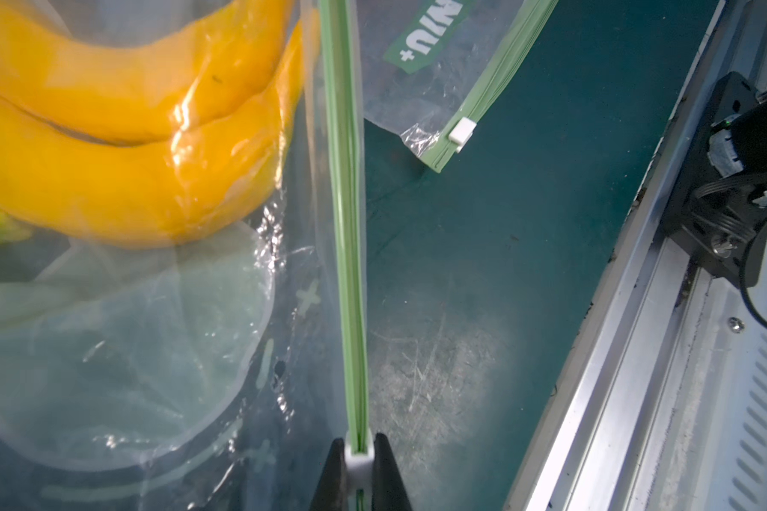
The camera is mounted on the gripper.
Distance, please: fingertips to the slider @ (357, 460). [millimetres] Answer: The slider @ (357, 460) is 14 millimetres away.
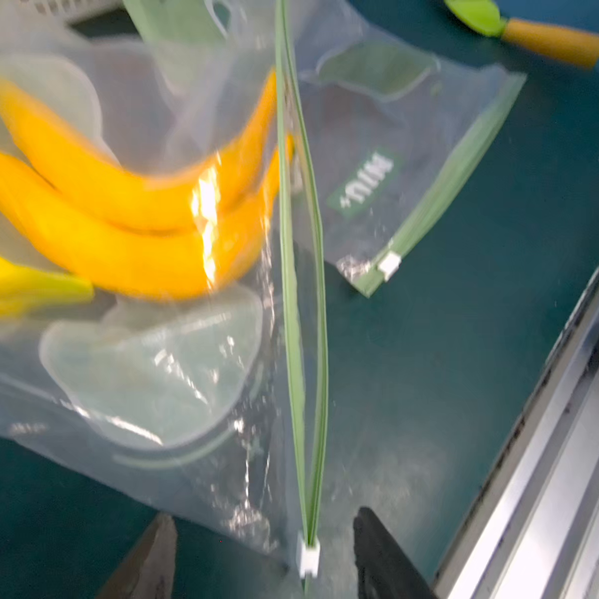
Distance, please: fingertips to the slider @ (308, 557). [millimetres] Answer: The slider @ (308, 557) is 89 millimetres away.
